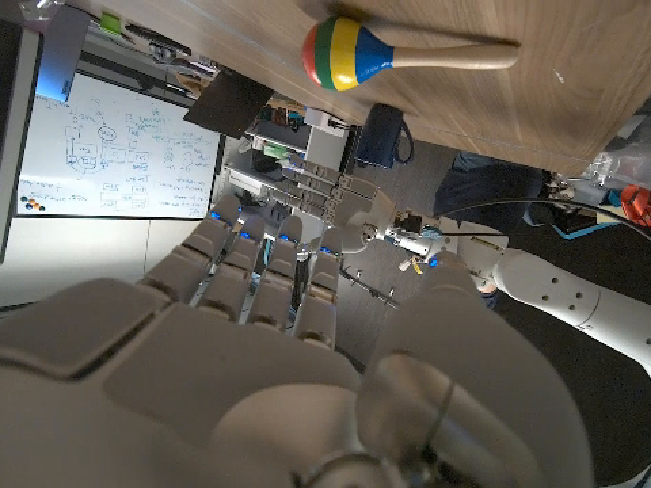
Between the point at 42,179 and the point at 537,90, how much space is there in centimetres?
226.5

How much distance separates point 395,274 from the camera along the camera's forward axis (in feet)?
7.035

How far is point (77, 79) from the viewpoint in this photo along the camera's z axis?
1646mm

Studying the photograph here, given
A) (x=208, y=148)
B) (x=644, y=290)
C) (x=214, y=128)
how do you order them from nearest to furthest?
(x=214, y=128)
(x=644, y=290)
(x=208, y=148)

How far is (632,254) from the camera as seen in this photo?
1586 mm

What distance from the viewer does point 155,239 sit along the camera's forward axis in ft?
7.921

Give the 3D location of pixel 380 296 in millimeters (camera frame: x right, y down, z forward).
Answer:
(397, 351, 2173)

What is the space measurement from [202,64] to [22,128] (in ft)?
2.209

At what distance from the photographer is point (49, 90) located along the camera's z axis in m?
0.783

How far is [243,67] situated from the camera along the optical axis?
0.662m

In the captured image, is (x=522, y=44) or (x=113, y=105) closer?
(x=522, y=44)

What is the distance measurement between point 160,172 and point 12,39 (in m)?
1.769

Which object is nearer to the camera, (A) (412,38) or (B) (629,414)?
(A) (412,38)

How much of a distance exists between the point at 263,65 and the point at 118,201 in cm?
186.7

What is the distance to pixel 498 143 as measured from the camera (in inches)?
24.04

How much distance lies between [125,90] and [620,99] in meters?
2.239

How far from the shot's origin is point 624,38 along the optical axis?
0.659 feet

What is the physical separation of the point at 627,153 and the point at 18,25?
170.0 cm

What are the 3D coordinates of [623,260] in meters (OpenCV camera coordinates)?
(1.574, 0.084, 1.607)

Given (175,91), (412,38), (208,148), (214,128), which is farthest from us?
(208,148)

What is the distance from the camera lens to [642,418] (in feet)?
5.258

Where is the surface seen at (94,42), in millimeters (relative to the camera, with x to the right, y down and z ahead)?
(-1275, -1025, 1668)

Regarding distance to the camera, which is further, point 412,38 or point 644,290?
point 644,290
